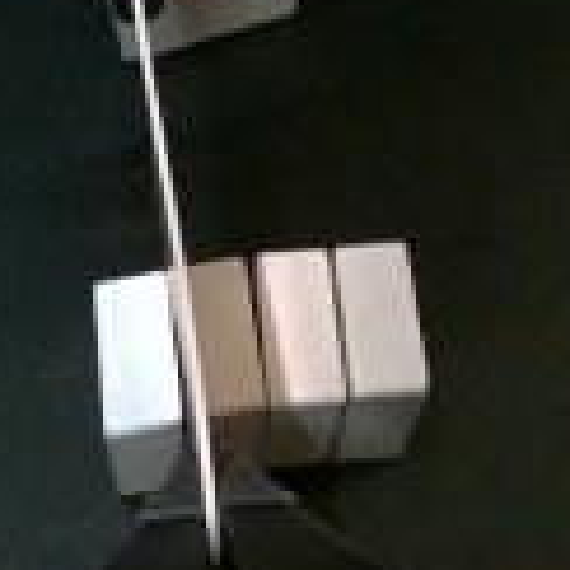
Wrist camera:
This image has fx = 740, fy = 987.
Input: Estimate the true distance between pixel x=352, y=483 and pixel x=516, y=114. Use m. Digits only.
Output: 0.128
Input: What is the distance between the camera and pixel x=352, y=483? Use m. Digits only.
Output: 0.227
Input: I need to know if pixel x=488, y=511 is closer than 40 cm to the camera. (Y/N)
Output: Y.
